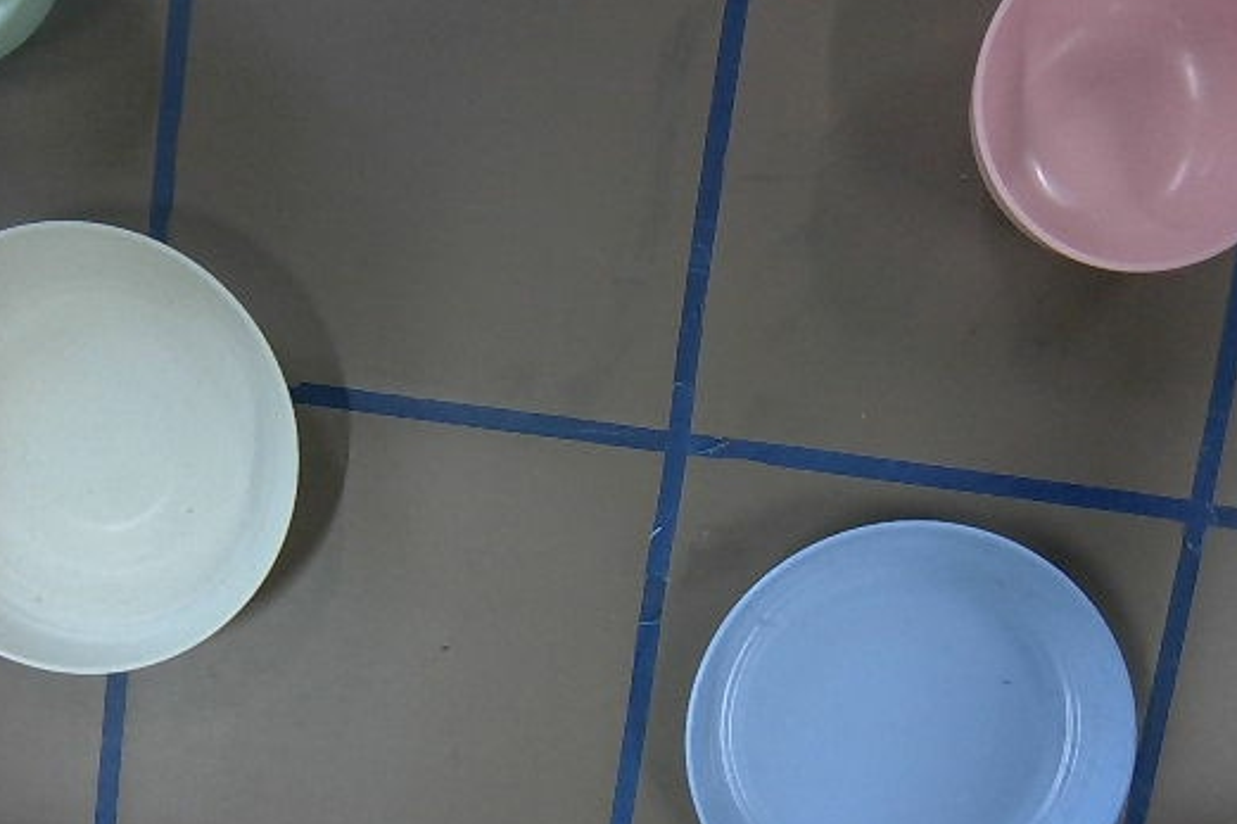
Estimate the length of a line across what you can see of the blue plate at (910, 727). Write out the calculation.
True size ≈ 20.0 cm
Opposite edges: (687, 738), (1133, 738)
Size in the image = 1133 - 687 = 446 px
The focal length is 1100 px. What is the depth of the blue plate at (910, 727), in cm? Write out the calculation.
Depth = focal length · true size / size in the image = 1100 · 20.0 / 446 = 49.3 cm
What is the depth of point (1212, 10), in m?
0.444
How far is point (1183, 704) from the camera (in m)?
0.515
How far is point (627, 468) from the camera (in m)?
0.510
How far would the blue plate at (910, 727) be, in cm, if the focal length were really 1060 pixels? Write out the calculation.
Depth = focal length · true size / size in the image = 1060 · 20.0 / 446 = 47.5 cm
